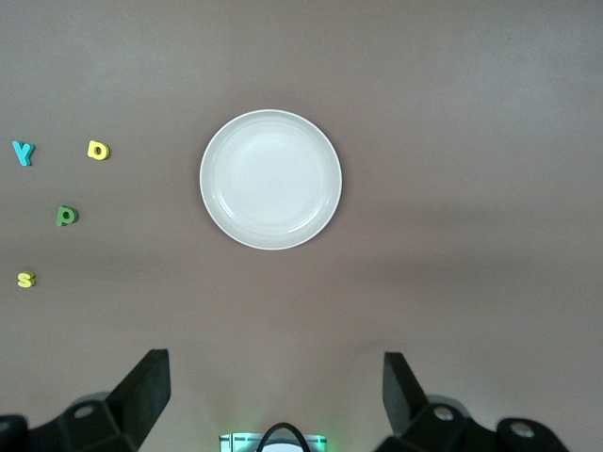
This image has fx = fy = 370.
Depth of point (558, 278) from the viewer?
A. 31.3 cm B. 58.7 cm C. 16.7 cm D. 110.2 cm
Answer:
B. 58.7 cm
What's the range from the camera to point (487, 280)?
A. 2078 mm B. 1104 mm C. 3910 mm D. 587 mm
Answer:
D. 587 mm
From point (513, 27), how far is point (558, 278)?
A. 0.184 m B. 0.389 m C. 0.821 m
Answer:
B. 0.389 m
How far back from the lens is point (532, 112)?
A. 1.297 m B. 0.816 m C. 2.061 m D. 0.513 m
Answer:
D. 0.513 m
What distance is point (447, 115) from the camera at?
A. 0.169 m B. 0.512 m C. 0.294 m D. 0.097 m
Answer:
B. 0.512 m
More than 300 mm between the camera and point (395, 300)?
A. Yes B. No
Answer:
A. Yes
